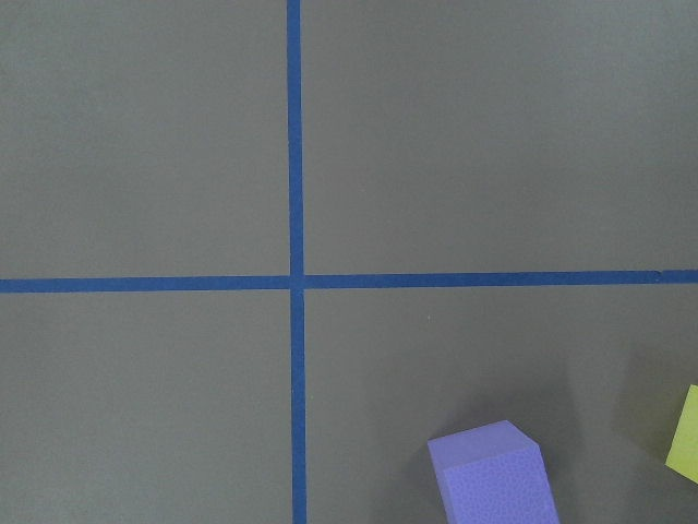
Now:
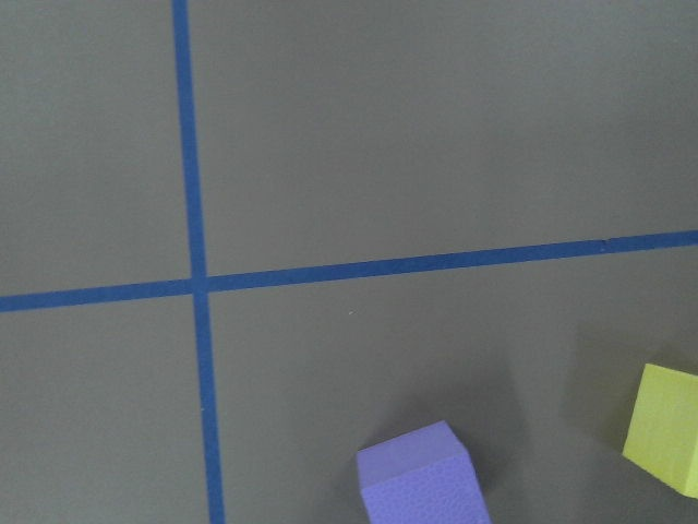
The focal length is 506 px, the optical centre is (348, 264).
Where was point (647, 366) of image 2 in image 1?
[691, 386]
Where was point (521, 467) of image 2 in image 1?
[574, 469]
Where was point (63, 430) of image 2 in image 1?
[166, 402]
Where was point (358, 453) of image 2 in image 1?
[429, 442]
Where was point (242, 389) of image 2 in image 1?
[328, 377]
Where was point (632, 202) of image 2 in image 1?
[686, 238]
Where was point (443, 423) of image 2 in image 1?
[507, 422]
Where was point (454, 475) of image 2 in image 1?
[525, 464]
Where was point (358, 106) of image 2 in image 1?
[448, 135]
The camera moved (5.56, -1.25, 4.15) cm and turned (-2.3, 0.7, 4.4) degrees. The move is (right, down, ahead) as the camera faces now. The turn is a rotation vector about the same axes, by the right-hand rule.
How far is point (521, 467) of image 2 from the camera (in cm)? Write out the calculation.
In image 1: (574, 469)
Lens distortion: small
Corrected for the turn = (574, 469) rotated by (2.3, -0.7, -4.4) degrees = (577, 427)
Disparity in x = 577 − 521 = 56 px
Pixels from centre = 577 − 348 = 229 px
Depth = (focal length × move right − pixels from centre × move ahead) ÷ disparity = (506 × 5.56 − 229 × 4.15) ÷ 56 = (2813.36 − 950.35) ÷ 56 = 1863.01 ÷ 56 = 33.3 cm
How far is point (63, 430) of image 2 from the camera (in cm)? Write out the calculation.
In image 1: (166, 402)
Lens distortion: small
Corrected for the turn = (166, 402) rotated by (2.3, -0.7, -4.4) degrees = (171, 395)
Disparity in x = 171 − 63 = 108 px
Pixels from centre = 171 − 348 = -177 px
Depth = (focal length × move right − pixels from centre × move ahead) ÷ disparity = (506 × 5.56 − (-177) × 4.15) ÷ 108 = (2813.36 − (-734.55)) ÷ 108 = 3547.91 ÷ 108 = 32.9 cm
